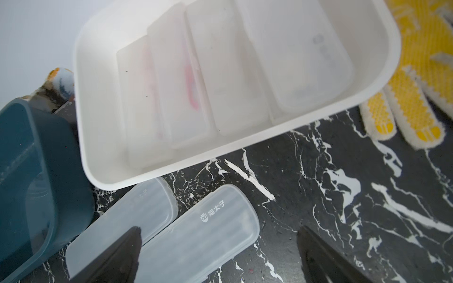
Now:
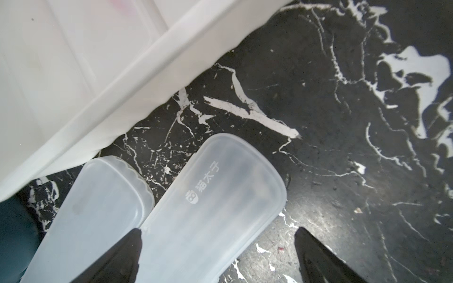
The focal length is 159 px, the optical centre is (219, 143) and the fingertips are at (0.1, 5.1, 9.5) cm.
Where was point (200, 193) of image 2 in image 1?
[210, 216]
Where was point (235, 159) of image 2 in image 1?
[234, 203]
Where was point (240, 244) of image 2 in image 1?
[225, 258]
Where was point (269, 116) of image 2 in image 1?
[259, 182]
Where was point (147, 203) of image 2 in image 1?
[174, 213]
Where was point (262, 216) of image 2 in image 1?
[242, 242]
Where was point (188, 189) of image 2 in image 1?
[203, 212]
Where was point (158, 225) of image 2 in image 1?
[178, 229]
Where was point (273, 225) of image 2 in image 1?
[249, 252]
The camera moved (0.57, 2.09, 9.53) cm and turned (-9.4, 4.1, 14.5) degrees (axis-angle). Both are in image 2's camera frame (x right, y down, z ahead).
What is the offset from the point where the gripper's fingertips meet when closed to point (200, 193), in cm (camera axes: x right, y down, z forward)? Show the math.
In image 1: (210, 216)
Lens distortion: small, but non-square pixels can throw off triangulation
Estimated depth ≈ 13.1 cm
Right of the camera ≈ -1.6 cm
Down from the camera ≈ 3.9 cm
Offset = (right, down, depth) − fingertips = (-1.6, 3.9, 13.1) − (0.1, 5.1, 9.5) = (-1.7, -1.2, 3.6) cm
If I closed now, would that point be between the fingertips? no
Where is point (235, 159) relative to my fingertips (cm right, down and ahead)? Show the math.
In image 1: (234, 203)
Lens distortion: small, but non-square pixels can throw off triangulation
Estimated depth ≈ 12.0 cm
Right of the camera = (x − centre x) × depth ÷ focal length = (235 − 219) × 12.0 ÷ 159 = 1.2 cm
Down from the camera = (y − centre y) × depth ÷ focal length = (159 − 143) × 12.0 ÷ 159 = 1.2 cm
Offset = (right, down, depth) − fingertips = (1.2, 1.2, 12.0) − (0.1, 5.1, 9.5) = (1.1, -3.9, 2.5) cm
If I closed now, would that point be between the fingertips? no
